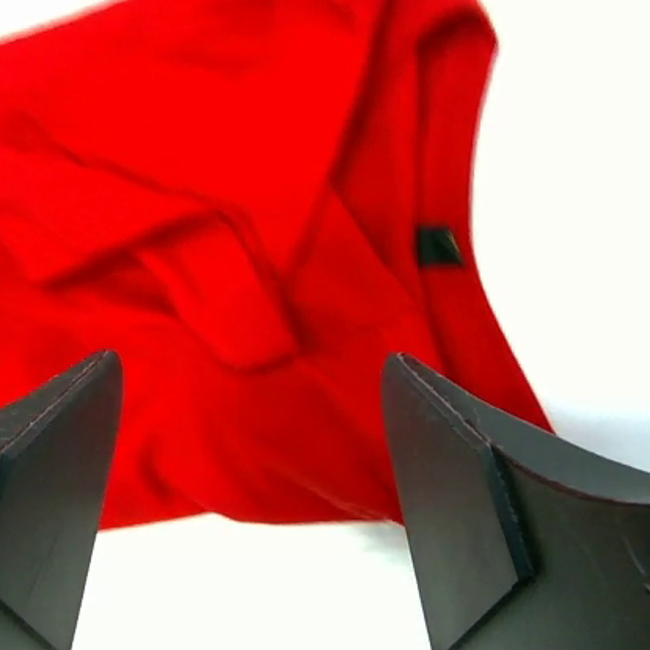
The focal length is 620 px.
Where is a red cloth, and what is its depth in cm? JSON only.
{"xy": [186, 179], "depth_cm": 25.3}
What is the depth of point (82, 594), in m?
0.120
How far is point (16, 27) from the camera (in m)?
0.302
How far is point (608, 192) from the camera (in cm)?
22.5
